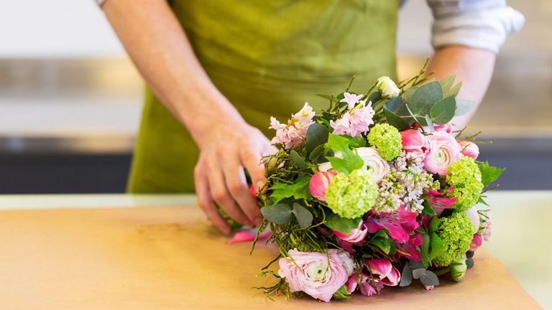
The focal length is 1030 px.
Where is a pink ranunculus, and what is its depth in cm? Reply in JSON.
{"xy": [315, 272], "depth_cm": 109.1}
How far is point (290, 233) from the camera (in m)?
1.124
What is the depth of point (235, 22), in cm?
156.4
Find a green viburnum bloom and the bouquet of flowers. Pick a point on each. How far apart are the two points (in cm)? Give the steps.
Green viburnum bloom: at (464, 183), depth ≈ 109.7 cm
Bouquet of flowers: at (374, 191), depth ≈ 104.0 cm
Offset in the image plane ≈ 10.3 cm
Depth offset = 109.7 − 104.0 = 5.7 cm
Total distance = √(offset in the image plane² + depth offset²) = √(10.3² + 5.7²) = 11.8 cm
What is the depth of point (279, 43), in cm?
156.4
